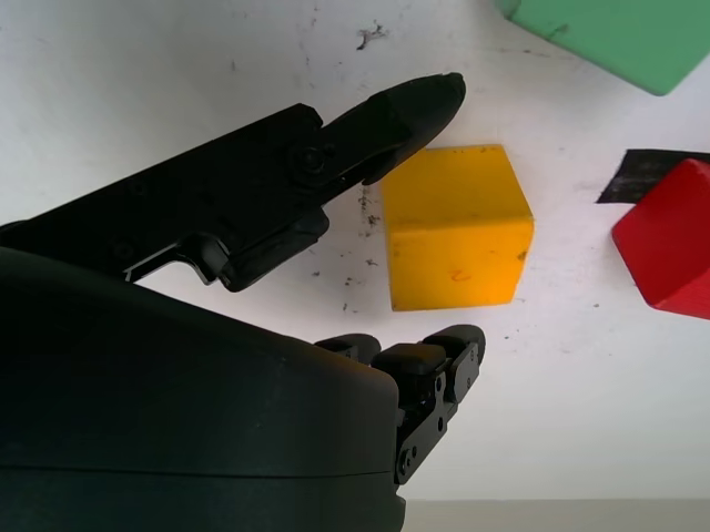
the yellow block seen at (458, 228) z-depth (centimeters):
14.8
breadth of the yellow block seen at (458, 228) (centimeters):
5.0
